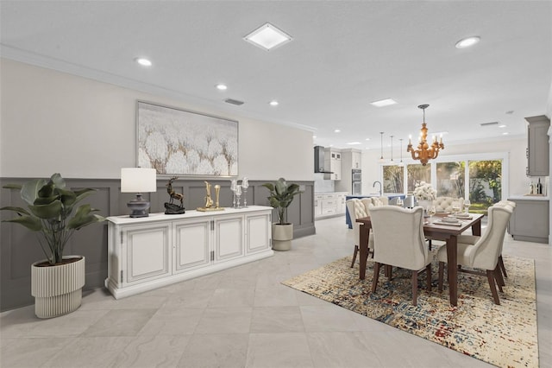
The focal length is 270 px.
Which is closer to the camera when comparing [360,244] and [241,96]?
[360,244]

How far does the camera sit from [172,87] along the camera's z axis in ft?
12.1

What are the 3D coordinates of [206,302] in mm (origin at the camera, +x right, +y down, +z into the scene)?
(-705, 1205, 2713)

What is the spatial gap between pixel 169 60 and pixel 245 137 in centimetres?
214

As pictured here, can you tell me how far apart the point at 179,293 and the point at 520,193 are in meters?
9.23

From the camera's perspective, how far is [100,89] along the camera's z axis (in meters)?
3.21

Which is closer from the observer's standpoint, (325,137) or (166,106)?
(166,106)

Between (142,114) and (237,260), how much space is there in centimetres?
241

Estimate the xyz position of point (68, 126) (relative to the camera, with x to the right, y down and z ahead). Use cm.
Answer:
(-232, -64, 298)

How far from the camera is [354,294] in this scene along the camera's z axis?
2.86 m

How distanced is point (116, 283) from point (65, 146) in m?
1.62

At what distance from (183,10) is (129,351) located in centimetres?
256

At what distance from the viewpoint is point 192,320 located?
2354mm

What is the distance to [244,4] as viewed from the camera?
6.45 ft

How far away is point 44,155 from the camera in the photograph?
2836 mm

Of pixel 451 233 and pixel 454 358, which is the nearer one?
pixel 454 358

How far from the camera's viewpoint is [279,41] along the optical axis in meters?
2.48

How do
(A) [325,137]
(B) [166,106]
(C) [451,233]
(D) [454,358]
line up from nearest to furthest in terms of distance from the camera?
(D) [454,358], (C) [451,233], (B) [166,106], (A) [325,137]

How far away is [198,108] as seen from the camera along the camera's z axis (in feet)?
13.8

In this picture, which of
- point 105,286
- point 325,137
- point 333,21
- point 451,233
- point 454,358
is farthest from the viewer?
point 325,137

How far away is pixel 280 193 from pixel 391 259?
2.39 m

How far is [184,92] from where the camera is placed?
3855 mm

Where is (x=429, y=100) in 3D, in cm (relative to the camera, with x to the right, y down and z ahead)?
(242, -132, 423)
